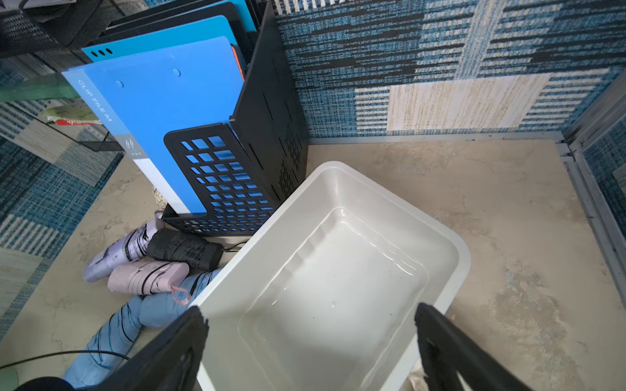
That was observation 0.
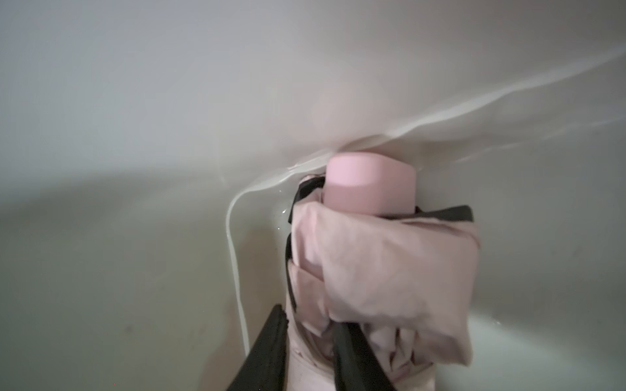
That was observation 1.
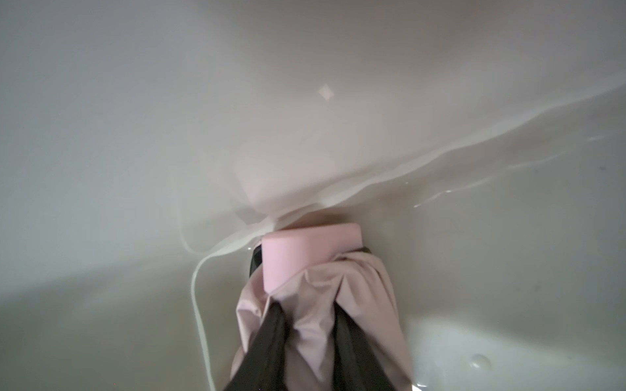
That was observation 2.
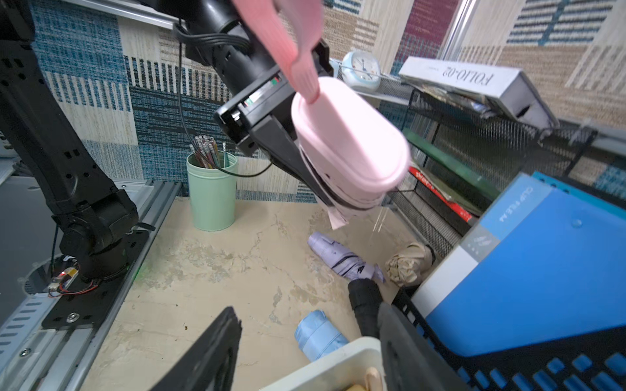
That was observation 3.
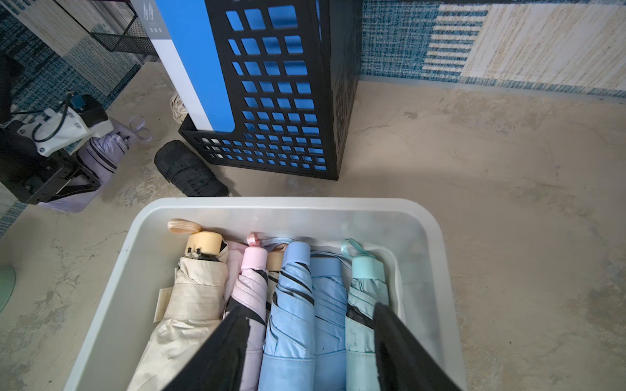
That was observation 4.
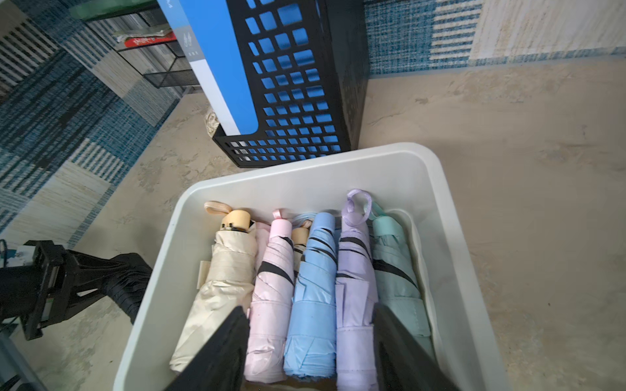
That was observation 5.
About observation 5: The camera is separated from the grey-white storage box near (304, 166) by 23.6 cm.
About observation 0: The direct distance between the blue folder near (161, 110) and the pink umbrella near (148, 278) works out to 29.2 cm.
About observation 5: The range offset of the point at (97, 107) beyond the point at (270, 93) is 29.7 cm.
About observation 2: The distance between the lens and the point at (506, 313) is 10.6 cm.
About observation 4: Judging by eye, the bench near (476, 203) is 32.2 cm from the camera.
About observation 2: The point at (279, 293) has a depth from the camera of 8.7 cm.
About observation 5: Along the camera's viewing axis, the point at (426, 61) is 46.2 cm out.
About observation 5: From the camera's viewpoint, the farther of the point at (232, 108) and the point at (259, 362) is the point at (232, 108).
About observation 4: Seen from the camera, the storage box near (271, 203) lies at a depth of 21.3 cm.
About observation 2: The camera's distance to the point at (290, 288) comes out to 8.6 cm.
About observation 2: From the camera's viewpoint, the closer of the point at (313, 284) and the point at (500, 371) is the point at (313, 284).
